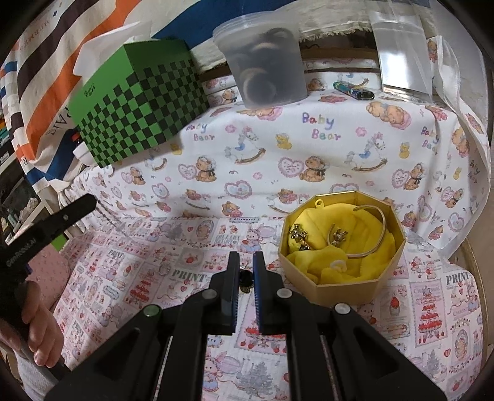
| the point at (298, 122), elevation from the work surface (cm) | 12.6 |
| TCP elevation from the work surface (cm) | 7.0 |
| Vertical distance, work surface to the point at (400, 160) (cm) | 8.4 |
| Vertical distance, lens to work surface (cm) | 17.7 |
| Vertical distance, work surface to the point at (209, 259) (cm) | 0.0 |
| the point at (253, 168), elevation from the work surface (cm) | 7.6 |
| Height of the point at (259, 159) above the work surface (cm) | 8.7 |
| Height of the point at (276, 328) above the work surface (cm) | 9.4 |
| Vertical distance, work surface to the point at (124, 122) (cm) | 18.2 |
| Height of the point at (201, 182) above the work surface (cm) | 6.7 |
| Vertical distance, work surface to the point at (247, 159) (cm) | 8.9 |
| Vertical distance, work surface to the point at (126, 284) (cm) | 0.0 |
